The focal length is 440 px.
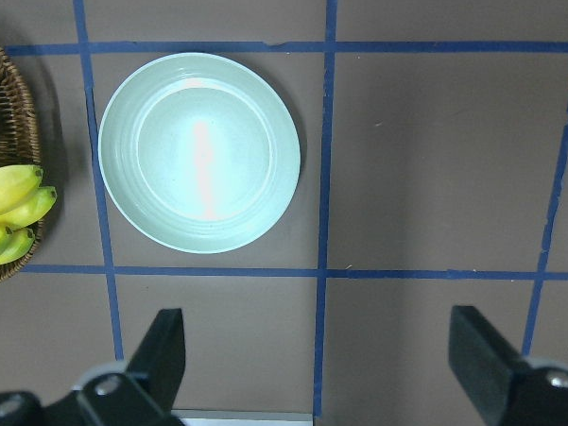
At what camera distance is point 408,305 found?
1.645 ft

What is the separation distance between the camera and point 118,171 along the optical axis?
44.5cm

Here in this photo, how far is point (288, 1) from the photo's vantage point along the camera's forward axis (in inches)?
16.15

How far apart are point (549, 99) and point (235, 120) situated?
1.012 feet

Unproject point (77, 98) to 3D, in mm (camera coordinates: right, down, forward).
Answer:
(-207, -115, 443)

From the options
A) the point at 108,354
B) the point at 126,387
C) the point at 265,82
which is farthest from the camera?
the point at 108,354

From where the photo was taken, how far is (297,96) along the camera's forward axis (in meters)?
0.436

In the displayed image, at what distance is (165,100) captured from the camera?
1.414 feet

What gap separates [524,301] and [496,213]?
11.3cm

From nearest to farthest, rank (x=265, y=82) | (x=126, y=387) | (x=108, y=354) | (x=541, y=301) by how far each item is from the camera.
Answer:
(x=126, y=387)
(x=265, y=82)
(x=541, y=301)
(x=108, y=354)

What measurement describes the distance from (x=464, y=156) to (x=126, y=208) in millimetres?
349

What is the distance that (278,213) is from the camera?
1.473 feet

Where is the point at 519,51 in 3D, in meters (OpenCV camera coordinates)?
(0.224, -0.154, 0.417)

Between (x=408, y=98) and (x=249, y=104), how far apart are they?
157 mm

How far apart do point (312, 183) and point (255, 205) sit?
0.063 metres

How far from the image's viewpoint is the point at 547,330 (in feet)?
1.659

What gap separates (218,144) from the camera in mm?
446

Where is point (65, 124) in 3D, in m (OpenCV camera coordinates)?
(-0.223, -0.091, 0.451)

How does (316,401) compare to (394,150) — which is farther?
(316,401)

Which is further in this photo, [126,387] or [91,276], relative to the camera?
[91,276]

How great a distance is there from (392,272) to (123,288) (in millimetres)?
305

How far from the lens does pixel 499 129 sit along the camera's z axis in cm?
44.0

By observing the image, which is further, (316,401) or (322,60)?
(316,401)
